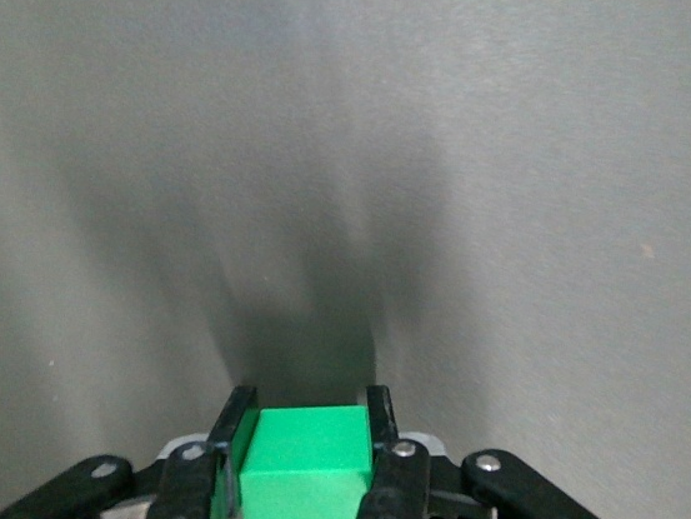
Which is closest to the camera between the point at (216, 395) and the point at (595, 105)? point at (595, 105)
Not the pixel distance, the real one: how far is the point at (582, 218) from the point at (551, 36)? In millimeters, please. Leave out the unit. 56
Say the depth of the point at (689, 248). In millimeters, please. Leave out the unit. 150
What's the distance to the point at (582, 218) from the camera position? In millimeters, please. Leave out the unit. 152
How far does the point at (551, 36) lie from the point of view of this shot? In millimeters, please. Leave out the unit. 142
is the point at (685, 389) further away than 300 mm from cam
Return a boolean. false
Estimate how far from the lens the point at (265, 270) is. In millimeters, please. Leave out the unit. 164
